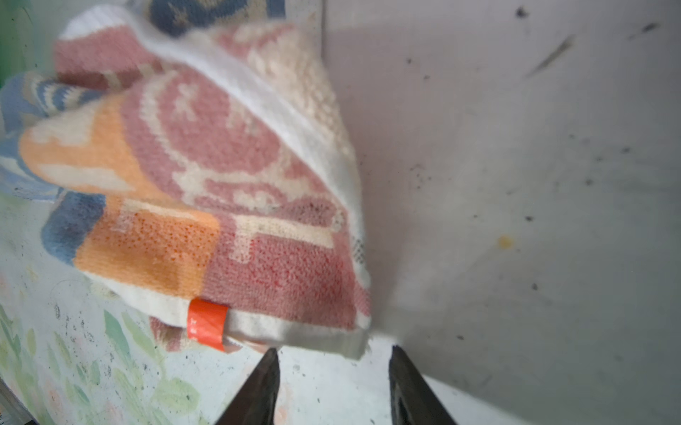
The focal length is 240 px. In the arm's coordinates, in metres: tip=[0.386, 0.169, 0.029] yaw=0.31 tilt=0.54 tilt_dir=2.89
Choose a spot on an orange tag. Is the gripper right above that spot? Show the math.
Orange tag: at (206, 323)
Going straight down, the gripper lands at: (339, 349)
Error right in the image ≈ -0.044 m
Error up in the image ≈ 0.015 m
Image right, in the arm's axes = (cos(yaw), sin(yaw)) = (cos(0.31), sin(0.31)) = (0.952, 0.305)
Image up, in the arm's axes = (-sin(yaw), cos(yaw)) = (-0.305, 0.952)
Move = error right × image right + error up × image up = -0.044 × (0.952, 0.305) + 0.015 × (-0.305, 0.952) = (-0.046, 0.001) m
Goal = tip + move = (0.386, 0.169) + (-0.046, 0.001) = (0.340, 0.170) m
Length of the move = √((-0.046)² + 0.001²) = 0.046 m
Lined up (within 0.02 m)? 0.046 ≥ 0.02, so no
